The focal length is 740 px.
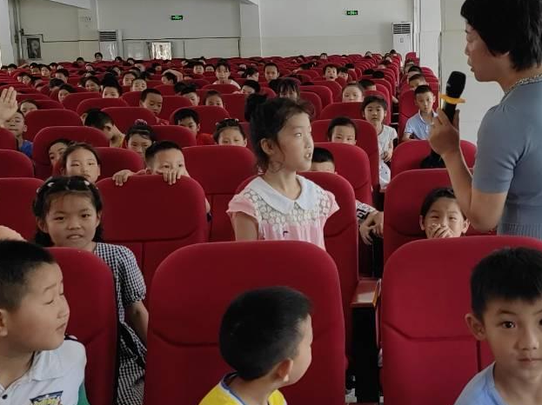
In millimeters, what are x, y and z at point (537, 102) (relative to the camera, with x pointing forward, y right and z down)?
(1585, 577, -216)

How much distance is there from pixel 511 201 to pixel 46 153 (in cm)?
336

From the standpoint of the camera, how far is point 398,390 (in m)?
1.59

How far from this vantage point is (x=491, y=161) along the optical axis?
1.58 metres

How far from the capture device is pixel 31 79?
11.7 m

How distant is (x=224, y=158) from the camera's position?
3.58m

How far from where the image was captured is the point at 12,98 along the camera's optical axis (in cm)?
276

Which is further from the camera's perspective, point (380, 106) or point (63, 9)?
point (63, 9)

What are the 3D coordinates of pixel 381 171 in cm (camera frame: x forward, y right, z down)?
(453, 68, -19)

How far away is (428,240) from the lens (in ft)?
5.46

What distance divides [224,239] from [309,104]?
765mm

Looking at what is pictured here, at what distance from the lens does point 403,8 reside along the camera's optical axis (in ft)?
81.8

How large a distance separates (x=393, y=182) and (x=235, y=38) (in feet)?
75.0

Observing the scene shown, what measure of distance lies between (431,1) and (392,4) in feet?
37.6

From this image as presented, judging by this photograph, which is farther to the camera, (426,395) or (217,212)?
(217,212)

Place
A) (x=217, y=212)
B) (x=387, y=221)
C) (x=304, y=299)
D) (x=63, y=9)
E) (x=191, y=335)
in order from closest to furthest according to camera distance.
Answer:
(x=304, y=299), (x=191, y=335), (x=387, y=221), (x=217, y=212), (x=63, y=9)

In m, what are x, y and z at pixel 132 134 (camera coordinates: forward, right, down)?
(4.31, -0.78, -0.38)

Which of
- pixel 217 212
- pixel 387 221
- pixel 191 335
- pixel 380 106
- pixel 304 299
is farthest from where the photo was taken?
pixel 380 106

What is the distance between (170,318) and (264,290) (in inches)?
14.2

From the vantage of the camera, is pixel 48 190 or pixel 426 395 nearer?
pixel 426 395

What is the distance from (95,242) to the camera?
7.52ft

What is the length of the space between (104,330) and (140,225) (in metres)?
1.07

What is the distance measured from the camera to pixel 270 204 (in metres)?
2.32
